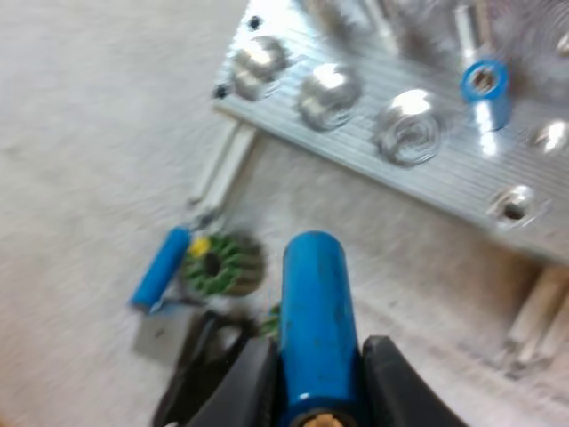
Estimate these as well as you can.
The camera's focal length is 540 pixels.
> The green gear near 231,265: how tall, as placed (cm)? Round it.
4 centimetres.
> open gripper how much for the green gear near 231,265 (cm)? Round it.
4 centimetres.
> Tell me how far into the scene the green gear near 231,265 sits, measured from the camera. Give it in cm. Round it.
34 centimetres.
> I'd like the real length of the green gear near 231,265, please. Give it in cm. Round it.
5 centimetres.
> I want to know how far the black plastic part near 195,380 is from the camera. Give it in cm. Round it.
34 centimetres.
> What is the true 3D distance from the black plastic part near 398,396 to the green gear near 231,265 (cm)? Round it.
26 centimetres.
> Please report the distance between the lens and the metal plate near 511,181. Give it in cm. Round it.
27 centimetres.
